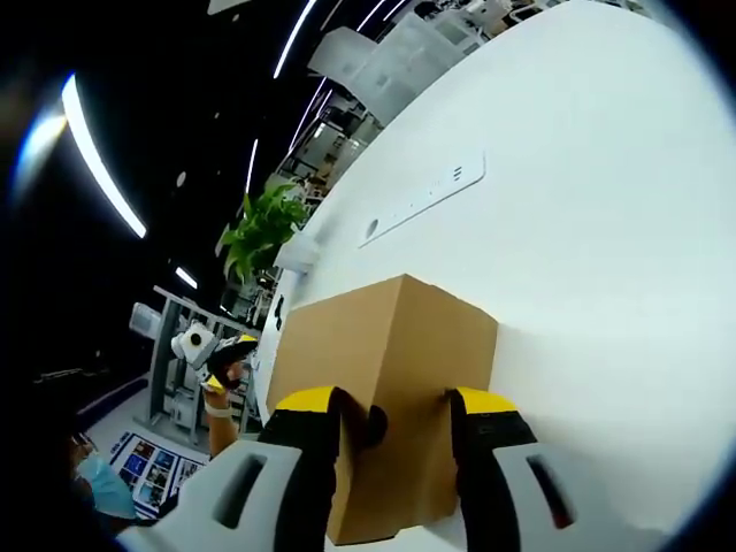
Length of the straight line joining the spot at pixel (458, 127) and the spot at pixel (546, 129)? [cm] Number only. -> 20.1
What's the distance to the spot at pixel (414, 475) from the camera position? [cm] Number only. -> 9.6
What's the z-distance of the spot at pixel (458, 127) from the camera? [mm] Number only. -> 347
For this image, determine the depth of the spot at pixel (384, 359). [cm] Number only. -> 10.6
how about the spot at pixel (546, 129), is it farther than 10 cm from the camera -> yes
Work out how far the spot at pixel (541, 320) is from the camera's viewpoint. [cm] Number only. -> 14.4
